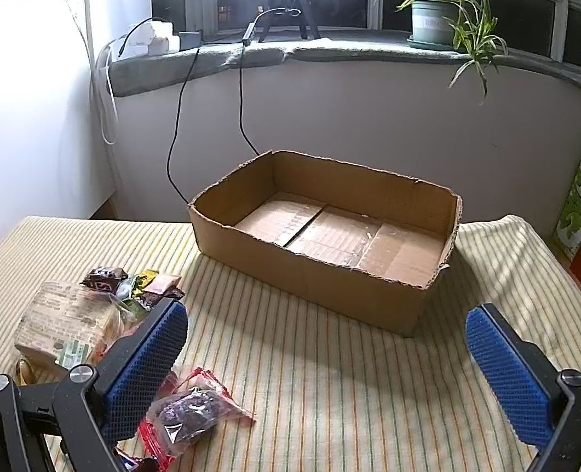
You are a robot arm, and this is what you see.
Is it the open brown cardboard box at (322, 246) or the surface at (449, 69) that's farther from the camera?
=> the surface at (449, 69)
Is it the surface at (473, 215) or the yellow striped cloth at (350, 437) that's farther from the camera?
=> the surface at (473, 215)
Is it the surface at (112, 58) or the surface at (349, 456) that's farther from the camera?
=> the surface at (112, 58)
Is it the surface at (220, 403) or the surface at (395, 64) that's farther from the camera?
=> the surface at (395, 64)
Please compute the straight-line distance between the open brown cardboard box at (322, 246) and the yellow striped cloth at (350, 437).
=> 211mm
